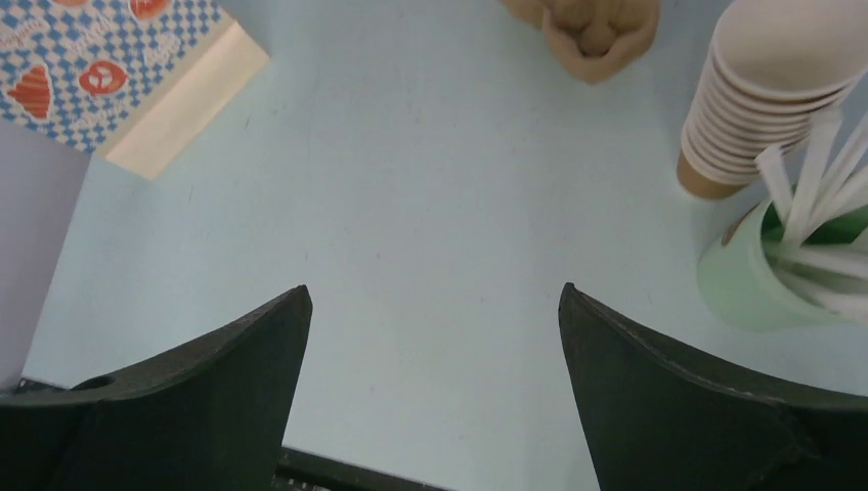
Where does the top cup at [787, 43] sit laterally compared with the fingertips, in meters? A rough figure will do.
0.23 m to the right, roughly.
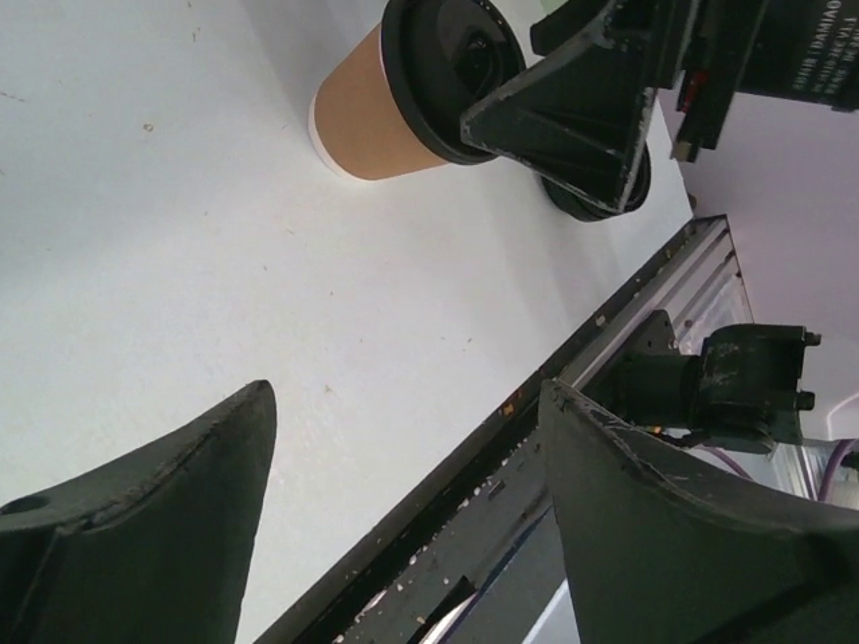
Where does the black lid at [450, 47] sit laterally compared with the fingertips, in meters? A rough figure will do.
0.02 m to the right, roughly.
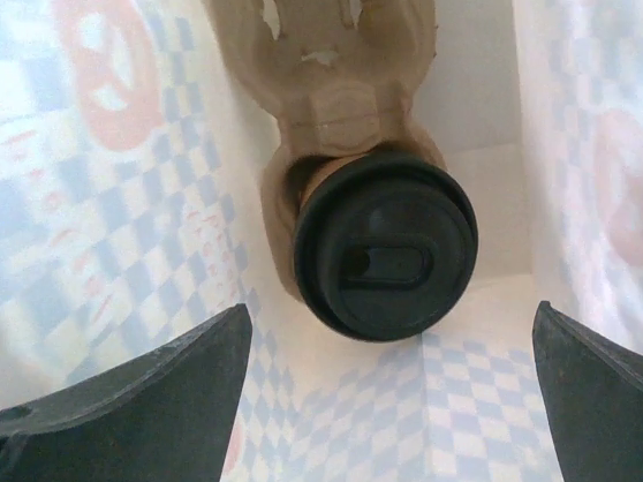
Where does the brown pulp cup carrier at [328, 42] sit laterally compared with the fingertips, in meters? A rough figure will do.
0.03 m to the left, roughly.
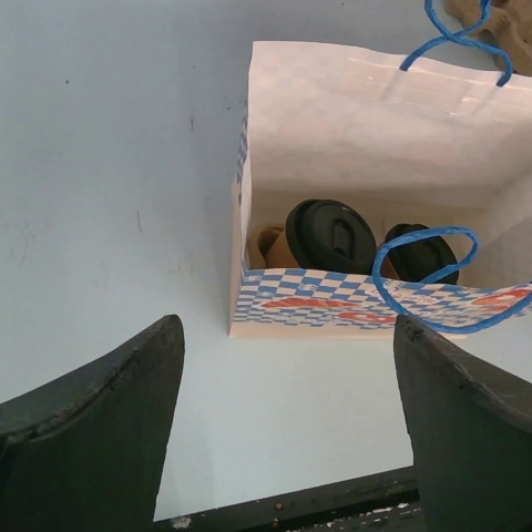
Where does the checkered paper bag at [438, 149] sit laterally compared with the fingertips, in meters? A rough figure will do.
0.13 m to the right, roughly.
